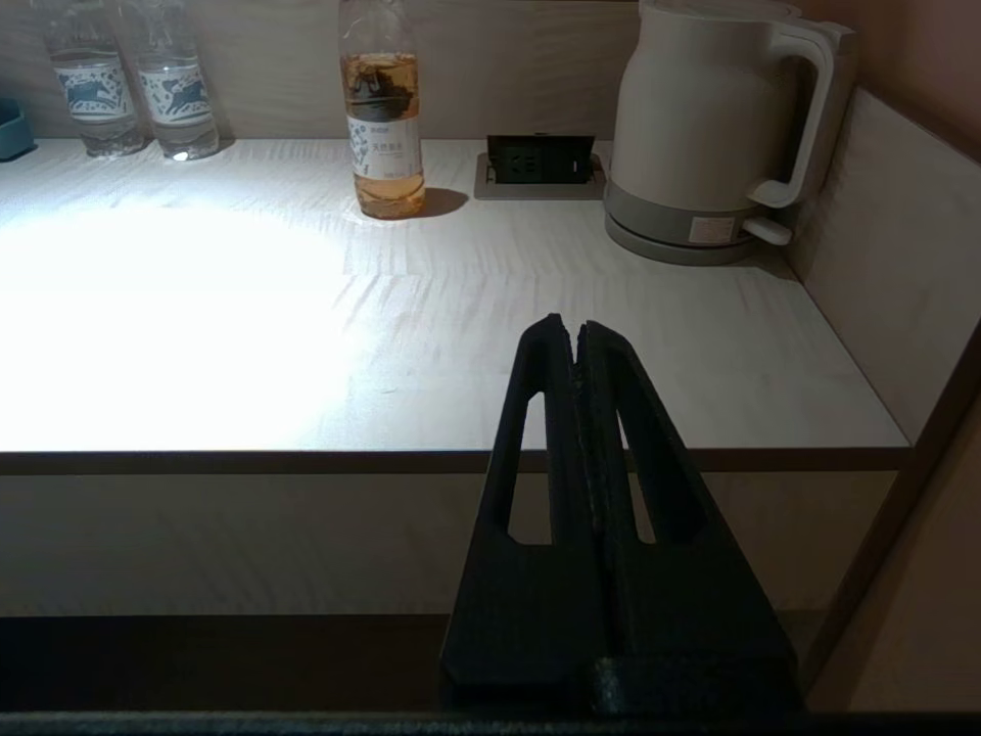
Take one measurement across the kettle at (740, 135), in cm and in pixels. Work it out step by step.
Actual size ≈ 16.9 cm
Endpoints: (618, 107), (829, 157)
Size in pixels = √((829 − 618)² + (157 − 107)²) = 217 px
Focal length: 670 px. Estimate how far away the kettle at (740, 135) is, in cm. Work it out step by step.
Distance from the camera = focal length × actual size ÷ size in pixels = 670 × 16.9 ÷ 217 = 52.2 cm
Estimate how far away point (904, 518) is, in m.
0.437
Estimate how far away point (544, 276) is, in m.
0.537
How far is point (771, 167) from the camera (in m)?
0.516
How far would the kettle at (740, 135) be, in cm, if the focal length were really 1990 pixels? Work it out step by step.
Distance from the camera = focal length × actual size ÷ size in pixels = 1990 × 16.9 ÷ 217 = 155.0 cm
